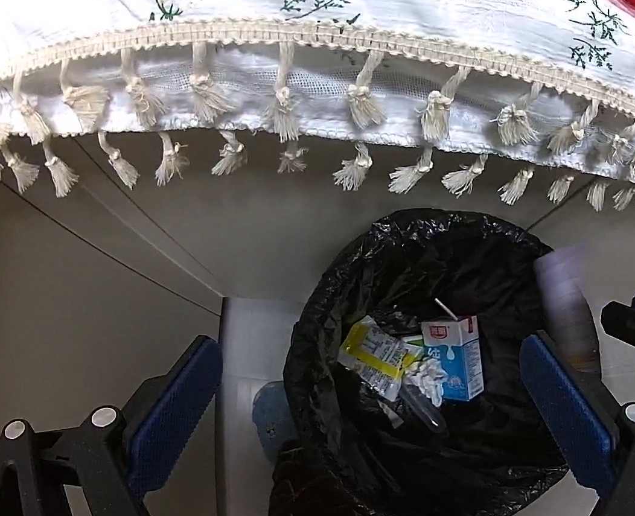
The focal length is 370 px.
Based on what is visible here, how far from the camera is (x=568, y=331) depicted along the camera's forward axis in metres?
0.295

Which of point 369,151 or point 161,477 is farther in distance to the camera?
point 369,151

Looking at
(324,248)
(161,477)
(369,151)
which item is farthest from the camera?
(324,248)

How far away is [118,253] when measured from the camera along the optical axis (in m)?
0.383

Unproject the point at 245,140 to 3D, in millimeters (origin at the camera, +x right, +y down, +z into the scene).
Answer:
(-34, -54, 165)

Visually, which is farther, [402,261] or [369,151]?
[402,261]

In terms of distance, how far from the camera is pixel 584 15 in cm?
9.0

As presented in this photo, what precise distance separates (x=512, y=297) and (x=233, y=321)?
66.8 cm

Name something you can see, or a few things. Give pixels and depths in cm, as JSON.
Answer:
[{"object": "black plastic bag", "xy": [347, 264], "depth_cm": 28.3}]

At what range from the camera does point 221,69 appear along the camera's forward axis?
0.391ft

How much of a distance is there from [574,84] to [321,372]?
262 millimetres

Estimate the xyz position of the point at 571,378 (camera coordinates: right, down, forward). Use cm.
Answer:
(6.2, 3.2, 7.4)

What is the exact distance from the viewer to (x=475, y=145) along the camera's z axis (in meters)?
0.152

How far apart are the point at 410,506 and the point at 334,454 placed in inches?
3.34

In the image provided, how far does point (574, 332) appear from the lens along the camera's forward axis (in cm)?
28.9

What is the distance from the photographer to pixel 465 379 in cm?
43.0

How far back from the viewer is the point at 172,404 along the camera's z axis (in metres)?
0.083

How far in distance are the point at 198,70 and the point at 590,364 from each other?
0.379 meters
